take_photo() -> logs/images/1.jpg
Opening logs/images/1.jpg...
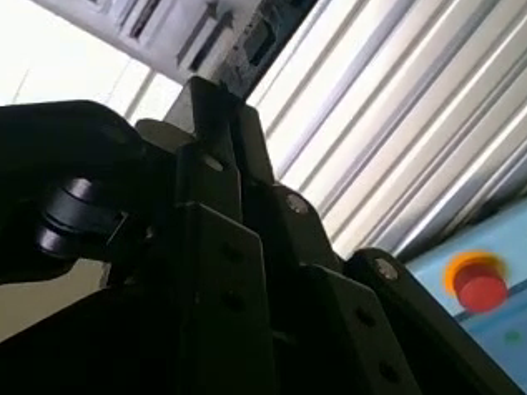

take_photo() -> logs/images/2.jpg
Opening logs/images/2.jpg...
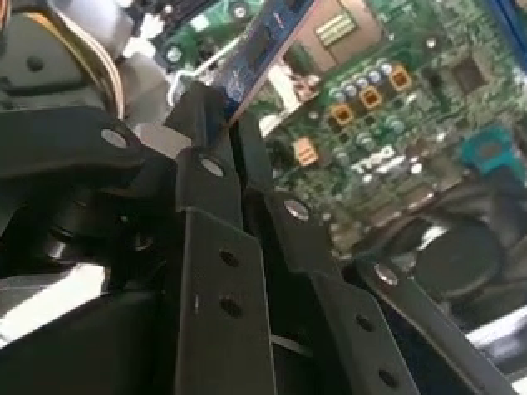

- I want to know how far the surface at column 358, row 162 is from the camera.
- About 403 mm.
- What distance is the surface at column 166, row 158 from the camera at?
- I'd say 123 mm.
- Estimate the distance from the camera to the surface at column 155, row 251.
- Estimated at 104 mm.
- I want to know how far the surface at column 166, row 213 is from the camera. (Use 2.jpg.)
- Somewhere near 105 mm.
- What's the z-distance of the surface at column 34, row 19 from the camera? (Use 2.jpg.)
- Depth: 339 mm.
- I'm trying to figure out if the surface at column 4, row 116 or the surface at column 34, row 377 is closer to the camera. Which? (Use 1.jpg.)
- The surface at column 34, row 377, it seems.
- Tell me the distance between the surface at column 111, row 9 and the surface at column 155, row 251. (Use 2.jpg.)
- Around 279 mm.
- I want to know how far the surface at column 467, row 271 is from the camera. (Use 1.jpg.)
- The surface at column 467, row 271 sits about 405 mm away.
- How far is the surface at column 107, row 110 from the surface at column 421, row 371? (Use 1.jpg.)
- About 67 mm.
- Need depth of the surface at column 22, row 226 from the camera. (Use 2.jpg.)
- The surface at column 22, row 226 sits about 104 mm away.
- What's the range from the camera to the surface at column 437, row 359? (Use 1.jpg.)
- 105 mm, roughly.
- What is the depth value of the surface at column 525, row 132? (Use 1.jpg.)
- About 407 mm from the camera.
